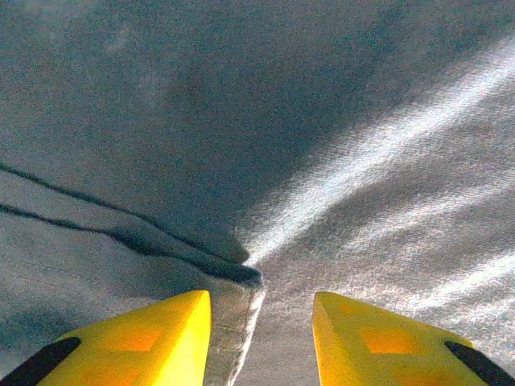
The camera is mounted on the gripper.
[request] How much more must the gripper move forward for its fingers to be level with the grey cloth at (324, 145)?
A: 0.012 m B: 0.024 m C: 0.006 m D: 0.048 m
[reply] B: 0.024 m
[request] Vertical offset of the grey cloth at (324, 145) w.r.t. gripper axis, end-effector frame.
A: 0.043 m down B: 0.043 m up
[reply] B: 0.043 m up
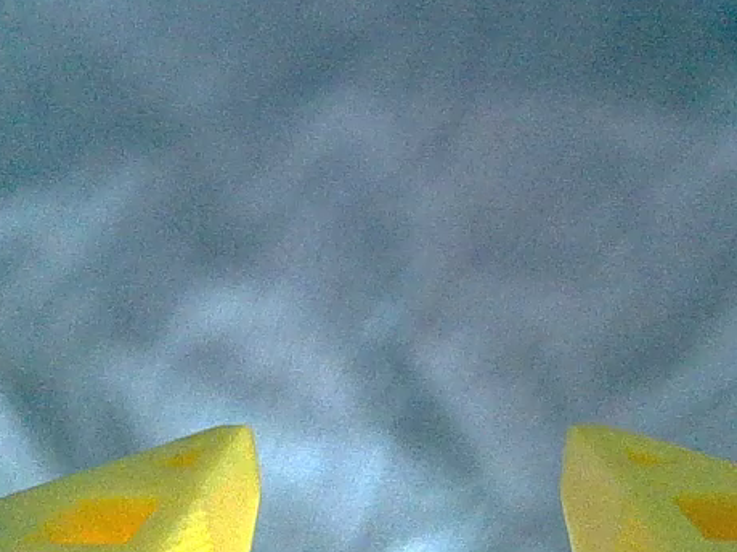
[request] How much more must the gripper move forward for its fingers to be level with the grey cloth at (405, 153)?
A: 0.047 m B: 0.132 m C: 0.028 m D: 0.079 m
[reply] B: 0.132 m
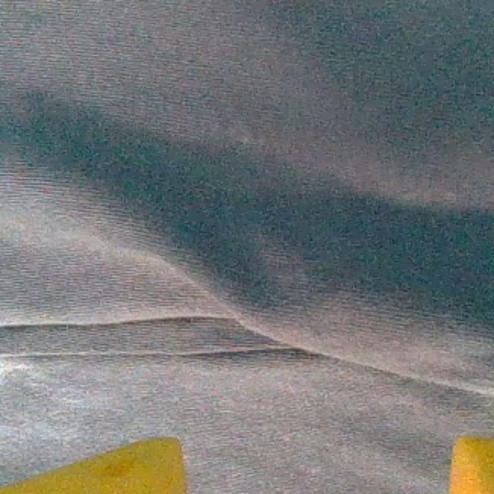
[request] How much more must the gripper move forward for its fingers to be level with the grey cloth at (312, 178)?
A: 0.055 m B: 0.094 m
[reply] A: 0.055 m
